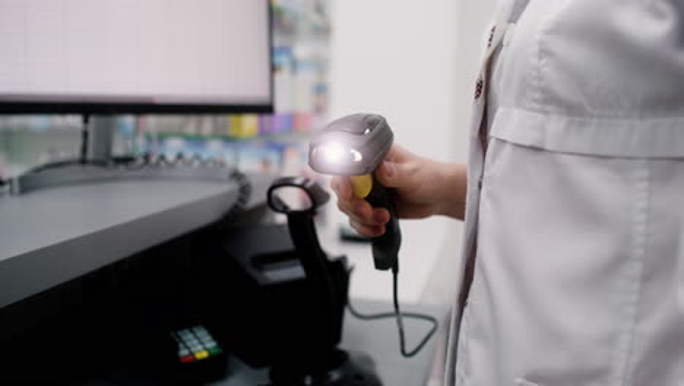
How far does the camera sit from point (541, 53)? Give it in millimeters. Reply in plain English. Seen from the camera, point (541, 53) lies at a depth of 690 mm.
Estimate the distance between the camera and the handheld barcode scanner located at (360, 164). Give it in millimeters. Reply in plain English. The range from the camera to the handheld barcode scanner located at (360, 164) is 742 mm.
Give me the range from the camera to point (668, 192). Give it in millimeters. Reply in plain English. In camera coordinates, point (668, 192) has a depth of 655 mm.
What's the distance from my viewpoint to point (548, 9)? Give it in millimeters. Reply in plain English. From the viewpoint of this photo, point (548, 9) is 691 mm away.
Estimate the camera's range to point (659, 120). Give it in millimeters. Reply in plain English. From the viewpoint of this photo, point (659, 120) is 660 mm away.
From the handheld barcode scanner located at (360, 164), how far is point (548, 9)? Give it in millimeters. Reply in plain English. The handheld barcode scanner located at (360, 164) and point (548, 9) are 236 mm apart.
